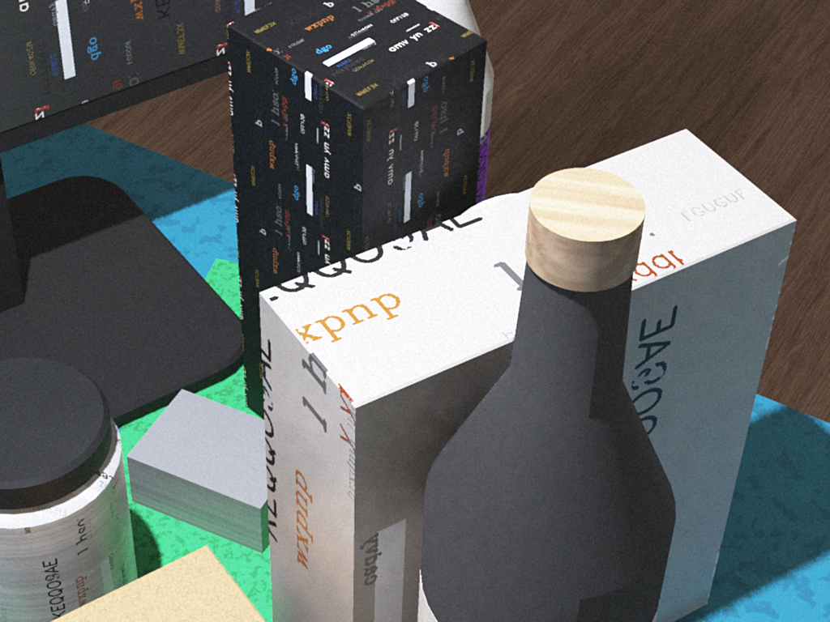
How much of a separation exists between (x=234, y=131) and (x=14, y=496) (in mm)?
174

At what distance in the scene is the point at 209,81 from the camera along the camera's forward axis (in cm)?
249.1

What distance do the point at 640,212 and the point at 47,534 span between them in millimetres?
290

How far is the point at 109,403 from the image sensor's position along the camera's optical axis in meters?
0.79

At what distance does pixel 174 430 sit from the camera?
755 mm

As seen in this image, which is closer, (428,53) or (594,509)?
(594,509)

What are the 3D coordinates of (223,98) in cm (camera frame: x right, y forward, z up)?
(-27.2, 246.2, 30.2)

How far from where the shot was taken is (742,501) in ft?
2.54

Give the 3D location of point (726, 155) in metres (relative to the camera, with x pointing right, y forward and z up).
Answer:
(0.431, 2.400, 0.216)

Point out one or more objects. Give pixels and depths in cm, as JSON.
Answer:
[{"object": "block", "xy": [205, 470], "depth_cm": 73.8}]

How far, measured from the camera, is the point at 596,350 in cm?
46.2

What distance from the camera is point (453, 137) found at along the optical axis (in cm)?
68.0

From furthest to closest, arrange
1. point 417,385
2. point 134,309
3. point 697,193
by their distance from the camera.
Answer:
point 134,309
point 697,193
point 417,385

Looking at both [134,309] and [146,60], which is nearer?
[146,60]

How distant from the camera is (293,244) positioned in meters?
0.71

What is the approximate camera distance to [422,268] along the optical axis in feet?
1.85

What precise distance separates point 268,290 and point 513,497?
0.11 m

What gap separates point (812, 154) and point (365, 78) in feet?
6.11
